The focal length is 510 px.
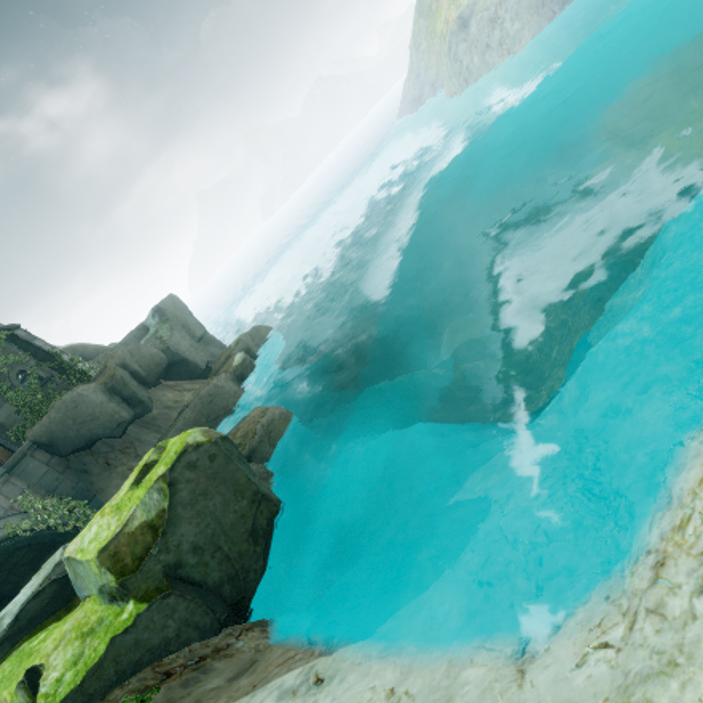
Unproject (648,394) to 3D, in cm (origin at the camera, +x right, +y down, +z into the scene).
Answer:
(391, 56, 630)

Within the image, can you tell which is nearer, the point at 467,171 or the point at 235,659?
the point at 235,659

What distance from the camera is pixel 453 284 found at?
108 ft

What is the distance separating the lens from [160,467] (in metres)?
9.37

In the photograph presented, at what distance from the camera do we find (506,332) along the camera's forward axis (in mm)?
22853

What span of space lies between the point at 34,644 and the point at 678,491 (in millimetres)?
10924

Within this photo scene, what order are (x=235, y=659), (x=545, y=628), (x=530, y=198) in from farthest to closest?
(x=530, y=198), (x=235, y=659), (x=545, y=628)

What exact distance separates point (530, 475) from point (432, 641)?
2727 millimetres

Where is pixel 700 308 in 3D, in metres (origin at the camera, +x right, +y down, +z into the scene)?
(4.82, -0.59, 6.48)

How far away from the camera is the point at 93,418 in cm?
2184

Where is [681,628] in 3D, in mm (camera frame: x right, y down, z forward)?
(2562, 2147, 3720)

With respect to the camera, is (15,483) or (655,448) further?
(15,483)

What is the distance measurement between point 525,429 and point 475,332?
1555cm

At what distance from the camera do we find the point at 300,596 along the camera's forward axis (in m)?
10.7

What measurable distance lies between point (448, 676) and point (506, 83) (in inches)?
1385

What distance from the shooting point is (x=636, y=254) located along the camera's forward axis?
1561 centimetres

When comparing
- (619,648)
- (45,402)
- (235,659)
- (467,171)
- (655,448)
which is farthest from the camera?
(467,171)

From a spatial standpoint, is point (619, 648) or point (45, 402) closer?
point (619, 648)

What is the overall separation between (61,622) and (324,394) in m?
15.9

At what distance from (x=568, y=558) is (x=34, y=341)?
83.7 feet

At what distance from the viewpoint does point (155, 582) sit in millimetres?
8736

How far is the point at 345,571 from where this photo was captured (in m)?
9.79

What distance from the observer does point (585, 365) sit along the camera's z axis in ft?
26.0
